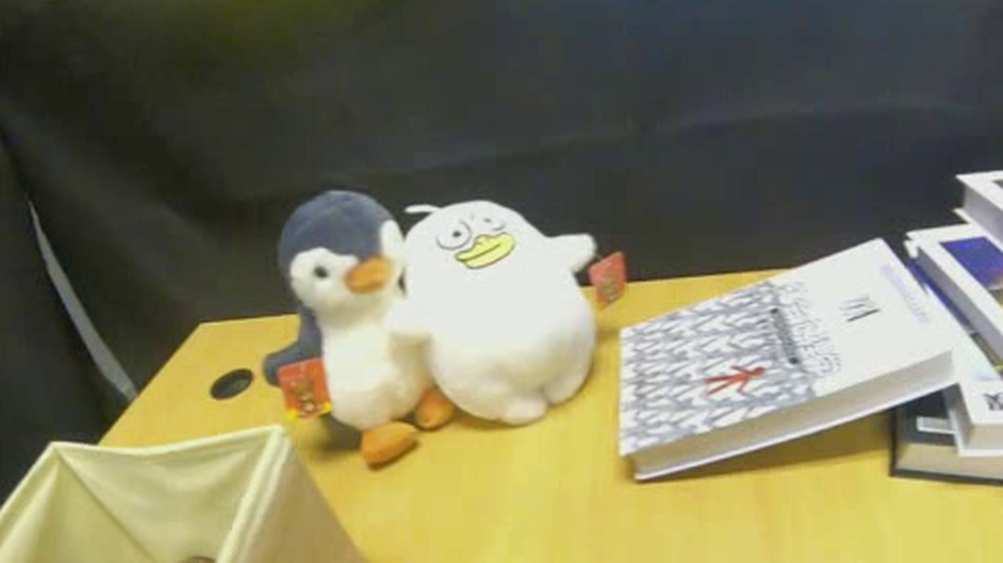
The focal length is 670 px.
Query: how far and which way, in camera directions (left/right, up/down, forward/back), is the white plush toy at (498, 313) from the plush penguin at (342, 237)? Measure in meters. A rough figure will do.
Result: 0.12 m right, 0.07 m down and 0.01 m forward
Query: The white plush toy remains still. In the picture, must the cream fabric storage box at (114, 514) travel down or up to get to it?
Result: Up
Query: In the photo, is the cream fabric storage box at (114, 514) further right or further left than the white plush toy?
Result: Left
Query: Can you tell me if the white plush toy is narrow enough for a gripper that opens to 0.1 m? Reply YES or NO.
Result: NO
